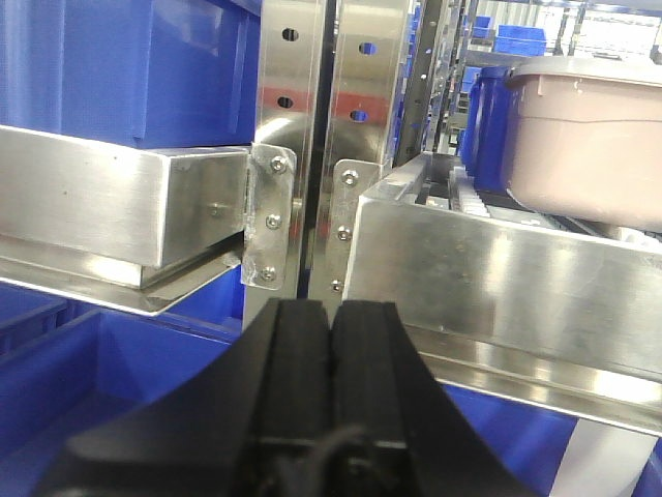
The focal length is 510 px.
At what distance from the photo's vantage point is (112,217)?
0.31m

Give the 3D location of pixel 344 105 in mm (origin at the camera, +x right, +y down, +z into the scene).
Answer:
(20, -93, 390)

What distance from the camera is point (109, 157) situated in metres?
0.30

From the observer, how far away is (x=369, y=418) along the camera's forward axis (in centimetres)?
7.5

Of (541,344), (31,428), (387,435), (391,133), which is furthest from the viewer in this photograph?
(31,428)

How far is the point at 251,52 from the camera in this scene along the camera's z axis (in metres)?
0.58

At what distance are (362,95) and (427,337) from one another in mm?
184

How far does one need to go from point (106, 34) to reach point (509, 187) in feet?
1.40

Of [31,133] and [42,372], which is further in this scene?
[42,372]

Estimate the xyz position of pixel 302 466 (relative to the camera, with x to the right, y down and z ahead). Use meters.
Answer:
(-0.002, 0.032, 0.069)

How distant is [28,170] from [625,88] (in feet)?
1.65

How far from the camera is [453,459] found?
0.215 feet

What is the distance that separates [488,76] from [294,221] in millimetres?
409

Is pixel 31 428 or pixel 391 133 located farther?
pixel 31 428

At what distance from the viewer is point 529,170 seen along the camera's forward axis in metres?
0.54

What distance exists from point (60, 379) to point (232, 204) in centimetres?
65.8

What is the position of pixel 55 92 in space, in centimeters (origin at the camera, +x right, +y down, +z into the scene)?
(-18.1, -9.2, 35.6)

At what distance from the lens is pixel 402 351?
0.310 ft

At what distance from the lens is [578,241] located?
0.26 meters

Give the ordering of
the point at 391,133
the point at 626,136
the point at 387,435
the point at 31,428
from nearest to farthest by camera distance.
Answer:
the point at 387,435 → the point at 391,133 → the point at 626,136 → the point at 31,428

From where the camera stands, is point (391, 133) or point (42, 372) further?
point (42, 372)

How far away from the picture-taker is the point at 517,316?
0.28 metres

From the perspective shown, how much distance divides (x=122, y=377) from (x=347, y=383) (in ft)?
3.17
